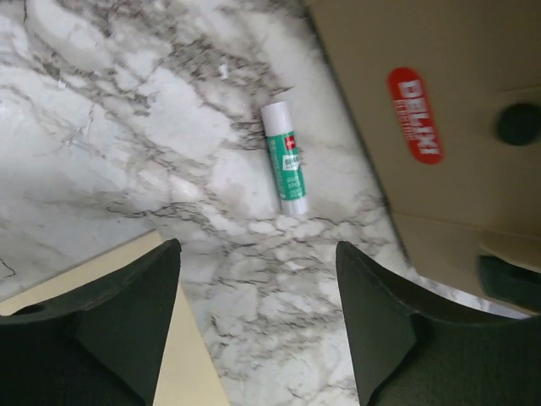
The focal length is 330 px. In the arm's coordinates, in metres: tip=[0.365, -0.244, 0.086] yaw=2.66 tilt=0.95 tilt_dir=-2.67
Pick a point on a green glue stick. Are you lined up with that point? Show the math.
Green glue stick: at (276, 118)
Spot straight below the gripper: (186, 222)
Error right in the image: about 0.062 m
Error up in the image: about 0.066 m
Image right, in the arm's axes = (cos(yaw), sin(yaw)) = (cos(2.66), sin(2.66)) = (-0.886, 0.463)
Image up, in the arm's axes = (-sin(yaw), cos(yaw)) = (-0.463, -0.886)
Move = error right * image right + error up * image up = 0.062 * (-0.886, 0.463) + 0.066 * (-0.463, -0.886) = (-0.085, -0.030) m
New position = tip + move = (0.365, -0.244) + (-0.085, -0.030) = (0.280, -0.274) m
Distance to move = sqrt((-0.085)^2 + (-0.030)^2) = 0.090 m
Lined up (within 0.02 m)? 0.090 >= 0.02, so no
